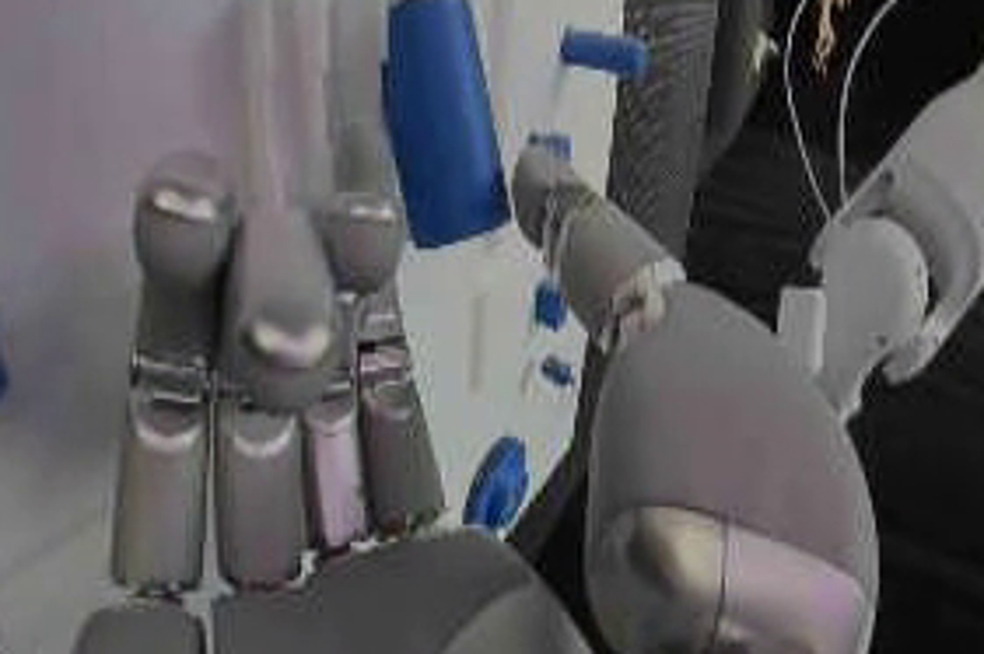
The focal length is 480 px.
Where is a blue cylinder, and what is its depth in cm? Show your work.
Pixel: (449, 110)
Opposite edges: (391, 128), (491, 109)
Size in the image = √((491 - 391)² + (128 - 109)²) = 102 px
True size ≈ 2.9 cm
Distance = focal length · true size / size in the image = 480 · 2.9 / 102 = 13.6 cm
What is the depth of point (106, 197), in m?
0.095
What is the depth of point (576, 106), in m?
0.267
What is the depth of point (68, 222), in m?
0.088
